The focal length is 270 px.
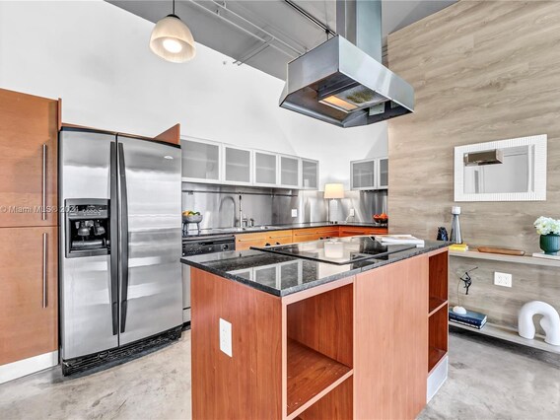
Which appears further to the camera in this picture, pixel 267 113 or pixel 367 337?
pixel 267 113

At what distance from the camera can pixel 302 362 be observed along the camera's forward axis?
1186 millimetres

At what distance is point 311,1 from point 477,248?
2.99 m

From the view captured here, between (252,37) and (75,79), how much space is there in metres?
2.08

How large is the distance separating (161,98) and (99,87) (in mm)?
647

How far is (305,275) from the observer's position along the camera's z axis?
40.3 inches

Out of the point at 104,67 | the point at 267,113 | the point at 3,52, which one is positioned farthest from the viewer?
the point at 267,113

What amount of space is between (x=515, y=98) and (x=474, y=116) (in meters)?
0.31

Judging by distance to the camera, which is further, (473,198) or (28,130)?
(473,198)

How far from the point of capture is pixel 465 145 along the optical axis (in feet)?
9.32

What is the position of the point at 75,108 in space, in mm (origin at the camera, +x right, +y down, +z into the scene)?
(-2002, -987, 2587)

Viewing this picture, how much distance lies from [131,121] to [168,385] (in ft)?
8.53

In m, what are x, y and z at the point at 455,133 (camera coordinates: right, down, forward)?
(1.81, -0.79, 2.91)

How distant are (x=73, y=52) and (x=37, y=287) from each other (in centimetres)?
220

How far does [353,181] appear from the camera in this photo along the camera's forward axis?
4.96 metres

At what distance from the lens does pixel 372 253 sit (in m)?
1.44

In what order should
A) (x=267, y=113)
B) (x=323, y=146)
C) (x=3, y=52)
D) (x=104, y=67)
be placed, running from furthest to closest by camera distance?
(x=323, y=146) → (x=267, y=113) → (x=104, y=67) → (x=3, y=52)

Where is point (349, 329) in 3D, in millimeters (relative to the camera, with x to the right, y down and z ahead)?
(284, 495, 1143)

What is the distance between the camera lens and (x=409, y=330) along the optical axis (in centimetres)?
153

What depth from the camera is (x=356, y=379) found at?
1.16 m

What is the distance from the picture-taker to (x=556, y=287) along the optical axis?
2391mm

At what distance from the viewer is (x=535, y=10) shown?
2457mm
